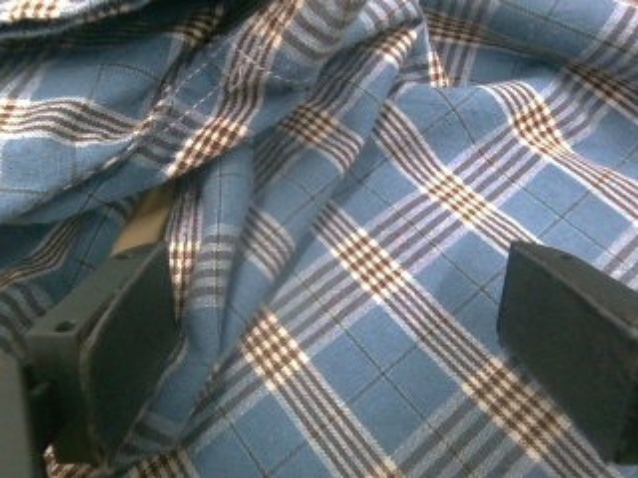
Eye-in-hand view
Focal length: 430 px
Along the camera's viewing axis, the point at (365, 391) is 99mm out.
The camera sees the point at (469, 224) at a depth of 119mm.
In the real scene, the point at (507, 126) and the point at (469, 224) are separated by 34mm, point to point.
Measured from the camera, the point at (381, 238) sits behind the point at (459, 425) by 23mm.
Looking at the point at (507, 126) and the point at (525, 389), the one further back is the point at (507, 126).
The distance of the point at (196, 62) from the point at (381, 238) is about 63mm.
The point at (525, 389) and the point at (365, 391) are 35mm apart.
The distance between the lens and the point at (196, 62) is 91mm.
